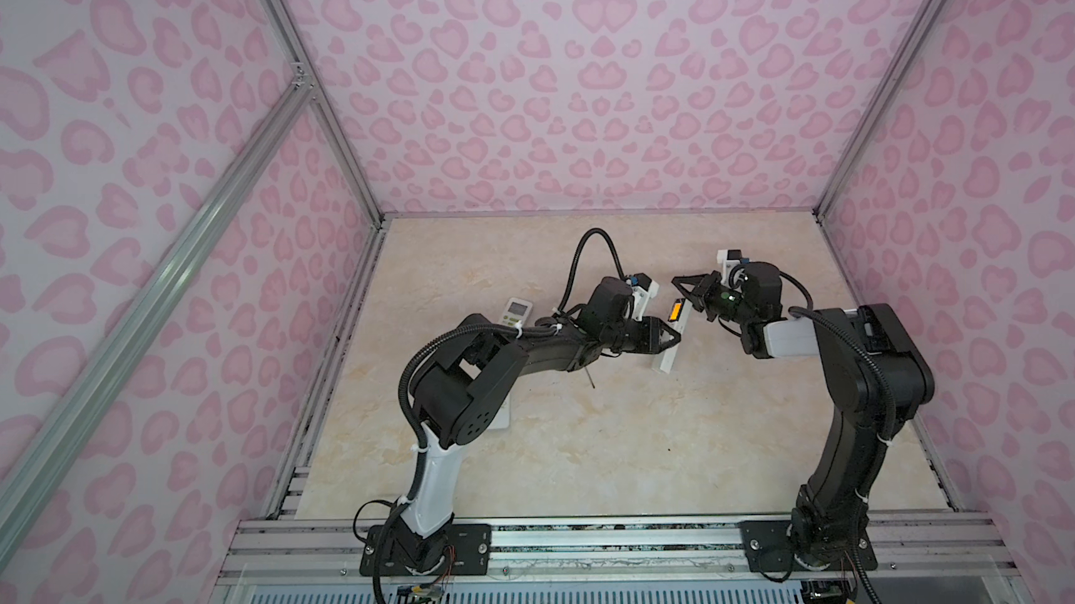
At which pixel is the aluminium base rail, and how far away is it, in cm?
(960, 546), 76.4 cm
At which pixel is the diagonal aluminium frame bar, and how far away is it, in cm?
(108, 357), 53.5 cm
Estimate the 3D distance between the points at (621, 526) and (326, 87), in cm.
101.6
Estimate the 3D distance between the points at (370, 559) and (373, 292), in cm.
53.9
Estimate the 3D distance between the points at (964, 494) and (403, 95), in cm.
131.9
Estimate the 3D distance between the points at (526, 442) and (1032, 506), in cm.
80.0
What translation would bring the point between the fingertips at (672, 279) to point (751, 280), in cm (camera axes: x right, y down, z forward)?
10.3, -0.8, -16.9
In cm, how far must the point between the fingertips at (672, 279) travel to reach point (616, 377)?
23.2
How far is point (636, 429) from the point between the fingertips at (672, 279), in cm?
30.9
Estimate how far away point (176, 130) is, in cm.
66.7
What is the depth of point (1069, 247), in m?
0.666
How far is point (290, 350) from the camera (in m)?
0.922
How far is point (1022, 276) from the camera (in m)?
0.736
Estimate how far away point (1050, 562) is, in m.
0.685
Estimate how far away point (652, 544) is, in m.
0.765
